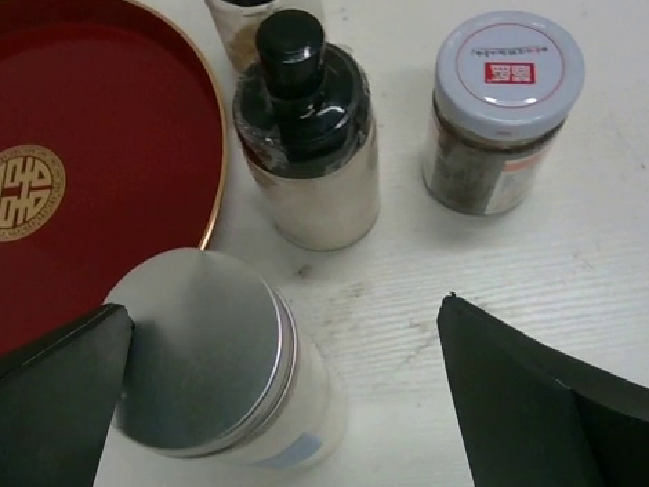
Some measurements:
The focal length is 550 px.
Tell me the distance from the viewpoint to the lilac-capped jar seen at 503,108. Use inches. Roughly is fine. 9
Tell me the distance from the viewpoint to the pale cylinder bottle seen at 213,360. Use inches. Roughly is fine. 5
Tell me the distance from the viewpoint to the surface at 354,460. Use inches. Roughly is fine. 11
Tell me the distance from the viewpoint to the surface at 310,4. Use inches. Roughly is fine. 11
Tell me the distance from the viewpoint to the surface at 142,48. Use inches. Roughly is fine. 15
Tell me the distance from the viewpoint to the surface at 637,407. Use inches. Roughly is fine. 3
